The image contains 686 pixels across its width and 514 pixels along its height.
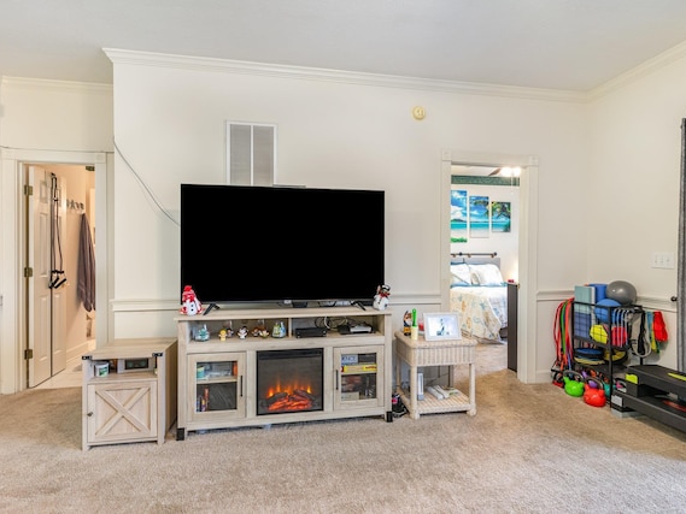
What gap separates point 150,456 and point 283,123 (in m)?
2.55

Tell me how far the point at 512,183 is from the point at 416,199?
15.6 feet

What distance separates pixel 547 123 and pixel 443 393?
267cm

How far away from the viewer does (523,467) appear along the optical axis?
7.32 ft

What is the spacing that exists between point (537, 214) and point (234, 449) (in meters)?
3.19

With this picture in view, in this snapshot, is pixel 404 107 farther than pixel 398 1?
Yes

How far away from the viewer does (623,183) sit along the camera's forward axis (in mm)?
3380

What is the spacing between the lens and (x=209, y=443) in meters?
2.53

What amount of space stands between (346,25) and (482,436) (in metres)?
2.89

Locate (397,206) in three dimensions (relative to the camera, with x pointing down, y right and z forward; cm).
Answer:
(-44, 47, 336)

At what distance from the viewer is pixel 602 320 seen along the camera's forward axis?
10.5 ft

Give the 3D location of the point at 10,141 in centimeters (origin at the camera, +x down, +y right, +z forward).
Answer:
(-101, -291, 343)

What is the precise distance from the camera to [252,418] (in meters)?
2.67

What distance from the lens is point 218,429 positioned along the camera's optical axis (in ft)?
8.83

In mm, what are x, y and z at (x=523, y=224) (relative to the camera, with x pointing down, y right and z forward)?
(-307, 1707, 3658)

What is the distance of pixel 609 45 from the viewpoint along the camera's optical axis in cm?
282

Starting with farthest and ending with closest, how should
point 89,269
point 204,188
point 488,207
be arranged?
point 488,207 > point 89,269 > point 204,188

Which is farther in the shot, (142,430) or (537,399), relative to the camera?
(537,399)

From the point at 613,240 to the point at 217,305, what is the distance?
11.3 ft

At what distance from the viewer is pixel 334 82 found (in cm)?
327

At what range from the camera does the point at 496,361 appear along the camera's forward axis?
4326 mm

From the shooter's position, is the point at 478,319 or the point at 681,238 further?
the point at 478,319

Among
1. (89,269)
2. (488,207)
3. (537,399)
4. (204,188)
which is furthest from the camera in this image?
(488,207)
